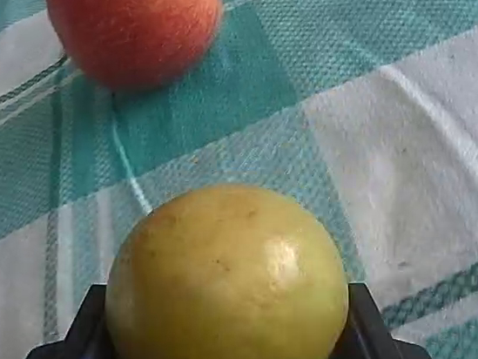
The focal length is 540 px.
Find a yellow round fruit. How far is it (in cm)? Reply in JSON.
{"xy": [228, 302], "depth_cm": 8.4}
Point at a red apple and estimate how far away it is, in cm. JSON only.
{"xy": [134, 1], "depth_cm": 17.1}
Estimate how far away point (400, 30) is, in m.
0.176
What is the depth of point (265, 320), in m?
0.084
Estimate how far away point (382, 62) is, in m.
0.170
